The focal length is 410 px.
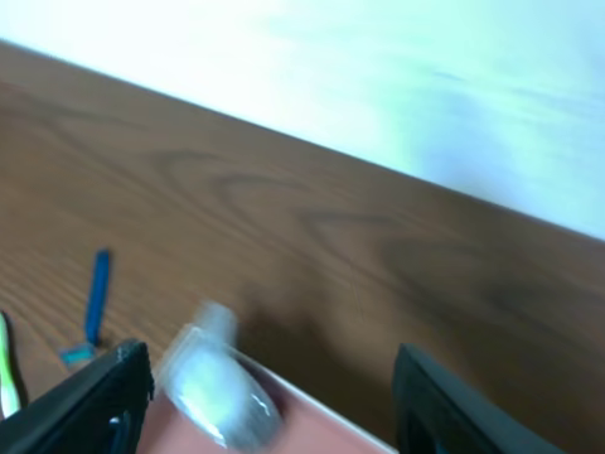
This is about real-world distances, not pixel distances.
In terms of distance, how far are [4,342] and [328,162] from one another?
1.272ft

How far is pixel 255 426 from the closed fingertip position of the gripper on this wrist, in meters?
0.186

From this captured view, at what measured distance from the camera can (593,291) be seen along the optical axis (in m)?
0.418

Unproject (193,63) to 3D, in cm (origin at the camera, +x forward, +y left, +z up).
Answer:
(47.7, 13.1, 19.6)

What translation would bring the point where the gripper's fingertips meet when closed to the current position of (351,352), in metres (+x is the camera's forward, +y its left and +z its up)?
(0.286, -0.052, -0.080)

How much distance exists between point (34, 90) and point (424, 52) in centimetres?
52.9

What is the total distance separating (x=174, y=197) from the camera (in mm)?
462

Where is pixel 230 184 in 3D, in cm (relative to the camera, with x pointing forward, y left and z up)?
(47.3, 8.6, 4.9)

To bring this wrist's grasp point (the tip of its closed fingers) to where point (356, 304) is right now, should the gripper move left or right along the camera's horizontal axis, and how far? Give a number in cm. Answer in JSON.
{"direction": "right", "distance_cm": 6.0}

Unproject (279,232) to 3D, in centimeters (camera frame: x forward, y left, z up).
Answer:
(44.2, 2.6, -0.6)

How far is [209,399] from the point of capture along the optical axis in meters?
0.207

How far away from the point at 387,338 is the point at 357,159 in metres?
0.213

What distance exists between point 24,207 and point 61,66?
0.255 metres

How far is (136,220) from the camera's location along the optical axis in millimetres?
446

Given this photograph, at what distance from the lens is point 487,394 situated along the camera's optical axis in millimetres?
367

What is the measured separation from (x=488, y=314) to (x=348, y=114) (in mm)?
243

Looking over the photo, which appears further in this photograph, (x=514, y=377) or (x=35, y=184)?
(x=35, y=184)

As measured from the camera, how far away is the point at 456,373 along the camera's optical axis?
375mm

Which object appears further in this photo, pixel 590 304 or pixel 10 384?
pixel 590 304

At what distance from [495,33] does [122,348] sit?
340 mm

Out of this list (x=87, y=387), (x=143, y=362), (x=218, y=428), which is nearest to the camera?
(x=87, y=387)

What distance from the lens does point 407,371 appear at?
0.086 meters

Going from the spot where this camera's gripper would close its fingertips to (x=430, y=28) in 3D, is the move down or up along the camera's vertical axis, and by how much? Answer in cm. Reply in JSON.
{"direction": "up", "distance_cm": 19.2}

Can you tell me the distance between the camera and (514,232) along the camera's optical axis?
17.65 inches

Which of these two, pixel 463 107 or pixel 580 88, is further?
pixel 463 107

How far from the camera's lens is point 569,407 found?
36.4 cm

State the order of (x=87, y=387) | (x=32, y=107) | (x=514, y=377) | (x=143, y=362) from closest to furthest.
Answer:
(x=87, y=387)
(x=143, y=362)
(x=514, y=377)
(x=32, y=107)
